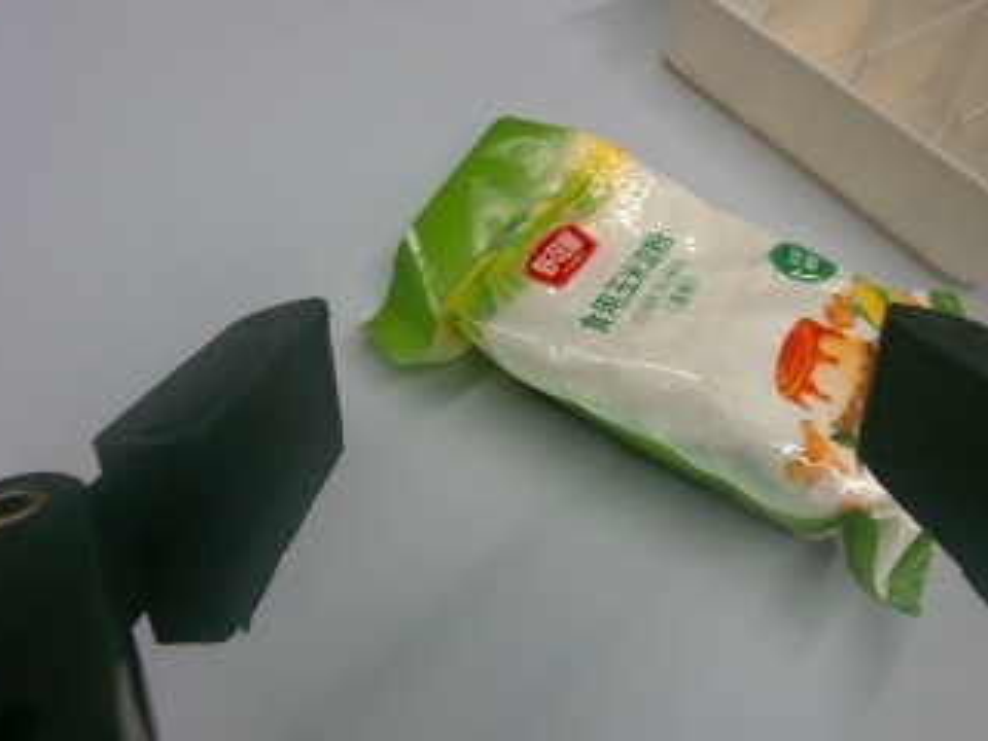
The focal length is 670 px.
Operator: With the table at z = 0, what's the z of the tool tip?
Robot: about 10.4 cm
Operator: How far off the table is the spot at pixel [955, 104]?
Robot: about 1.8 cm
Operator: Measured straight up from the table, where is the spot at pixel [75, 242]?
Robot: about 0.0 cm
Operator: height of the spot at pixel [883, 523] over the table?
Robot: about 3.5 cm
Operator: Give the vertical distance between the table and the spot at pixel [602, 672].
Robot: about 0.0 cm
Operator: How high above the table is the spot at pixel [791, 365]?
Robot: about 3.8 cm
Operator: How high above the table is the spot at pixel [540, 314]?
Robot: about 2.5 cm
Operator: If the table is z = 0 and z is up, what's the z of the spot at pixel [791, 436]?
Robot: about 3.8 cm
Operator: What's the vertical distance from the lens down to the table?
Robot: about 19.6 cm
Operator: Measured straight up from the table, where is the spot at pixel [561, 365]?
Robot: about 2.6 cm
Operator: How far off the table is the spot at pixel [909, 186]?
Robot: about 3.2 cm
